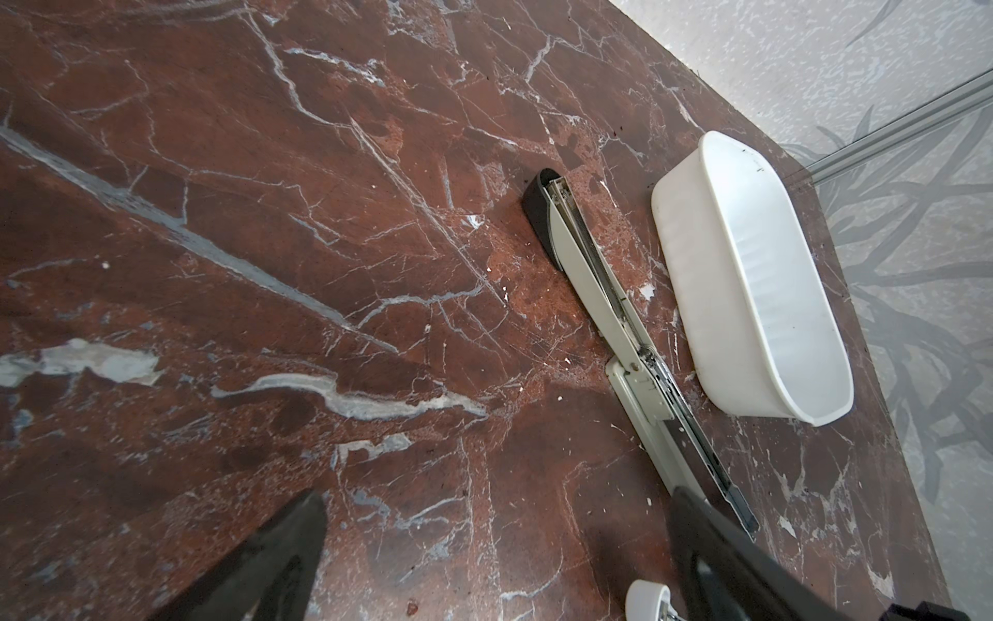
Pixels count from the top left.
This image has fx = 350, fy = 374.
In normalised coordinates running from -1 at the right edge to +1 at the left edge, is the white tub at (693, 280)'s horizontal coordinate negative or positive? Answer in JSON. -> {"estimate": "negative"}
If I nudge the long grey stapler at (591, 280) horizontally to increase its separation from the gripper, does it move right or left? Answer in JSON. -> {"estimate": "right"}
